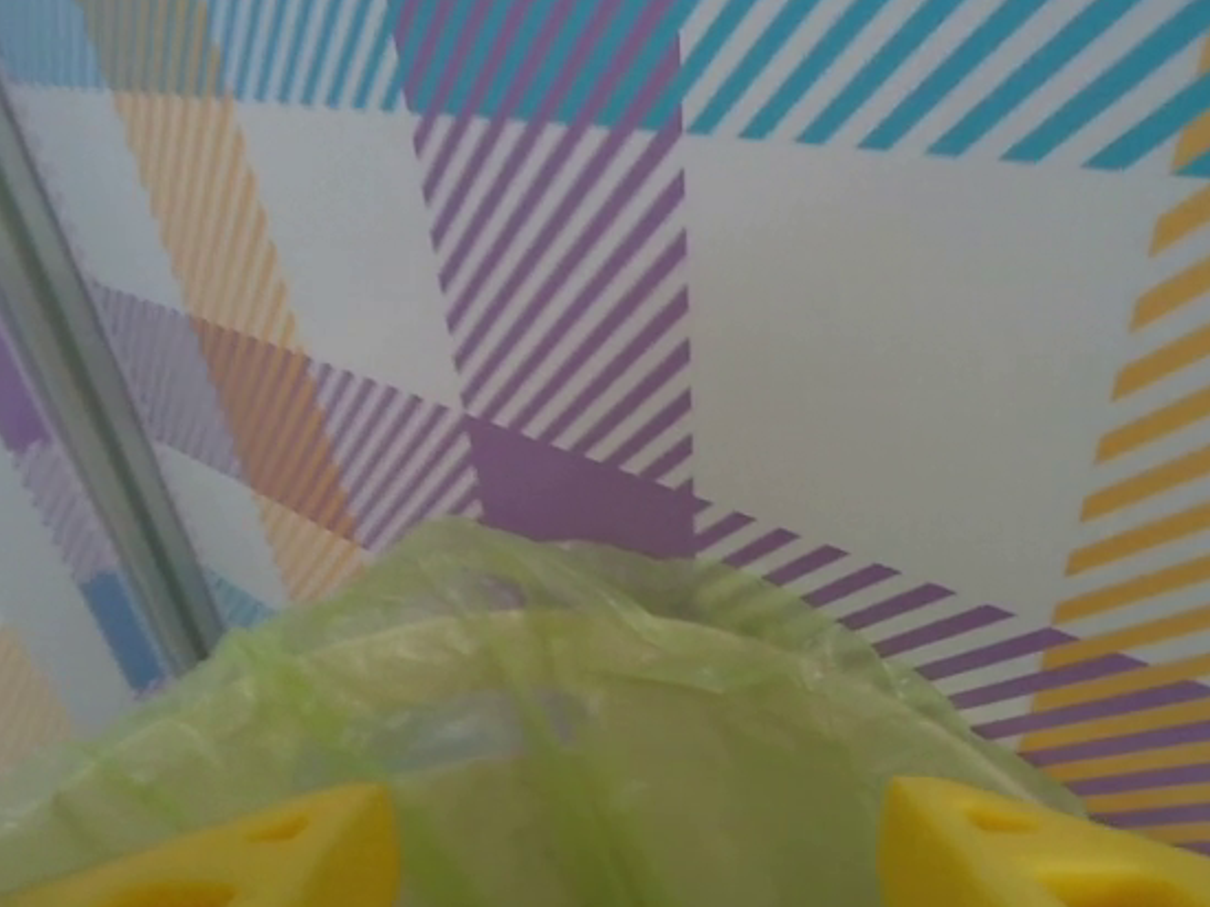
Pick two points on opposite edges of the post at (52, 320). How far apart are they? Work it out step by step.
Physical size ≈ 4.2 cm
Opposite edges: (9, 338), (93, 303)
Apparent size = √((93 - 9)² + (338 - 303)²) = 91 px
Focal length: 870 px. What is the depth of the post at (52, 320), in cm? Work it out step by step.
Distance = focal length · physical size / apparent size = 870 · 4.2 / 91 = 40.2 cm
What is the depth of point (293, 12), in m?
0.232
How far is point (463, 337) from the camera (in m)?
0.252
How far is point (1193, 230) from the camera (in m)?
0.127
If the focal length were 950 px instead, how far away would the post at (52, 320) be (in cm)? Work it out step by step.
Distance = focal length · physical size / apparent size = 950 · 4.2 / 91 = 43.8 cm
